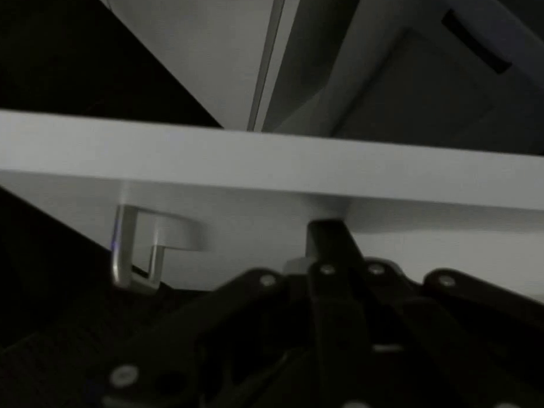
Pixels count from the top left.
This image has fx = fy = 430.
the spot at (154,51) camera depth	95.0 cm
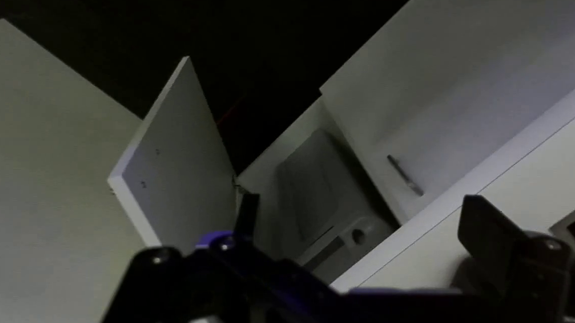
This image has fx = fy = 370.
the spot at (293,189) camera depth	108.9 cm
